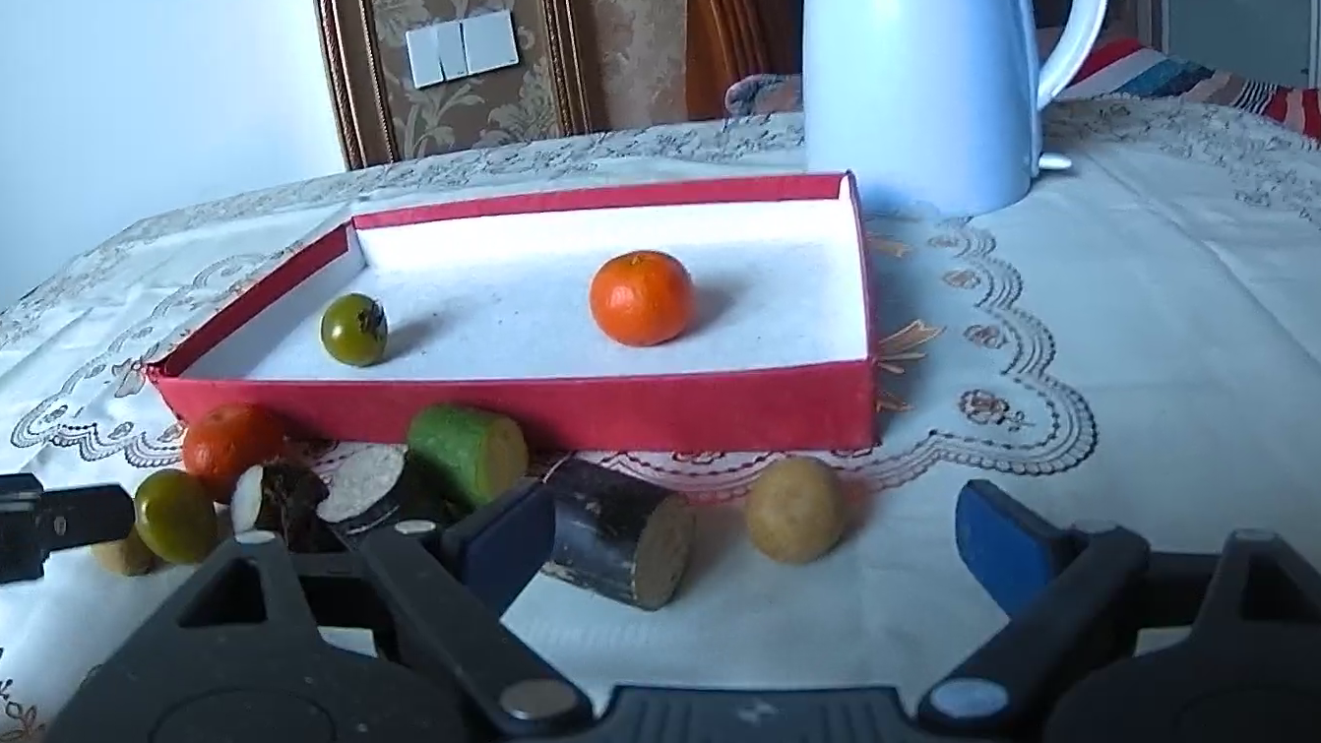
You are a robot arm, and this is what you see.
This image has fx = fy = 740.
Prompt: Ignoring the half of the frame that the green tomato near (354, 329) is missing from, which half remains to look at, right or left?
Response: left

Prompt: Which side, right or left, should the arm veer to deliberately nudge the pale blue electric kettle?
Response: right

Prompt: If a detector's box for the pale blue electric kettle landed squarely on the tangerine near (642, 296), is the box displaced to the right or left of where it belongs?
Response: left

